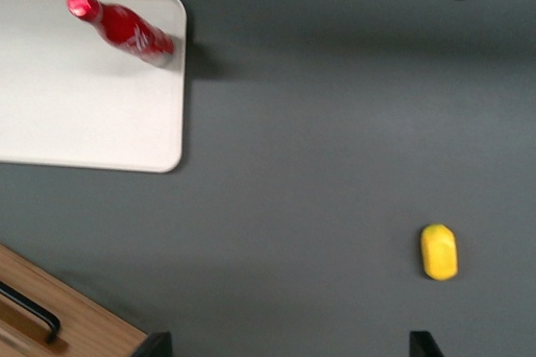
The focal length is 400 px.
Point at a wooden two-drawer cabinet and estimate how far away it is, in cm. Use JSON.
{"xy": [35, 346], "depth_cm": 50.6}
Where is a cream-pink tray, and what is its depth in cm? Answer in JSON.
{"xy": [67, 108], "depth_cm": 62.7}
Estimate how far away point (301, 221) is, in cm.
61.9
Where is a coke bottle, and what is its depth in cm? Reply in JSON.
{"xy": [124, 27], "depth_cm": 48.3}
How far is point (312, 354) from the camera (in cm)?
64.0
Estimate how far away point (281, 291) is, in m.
0.63
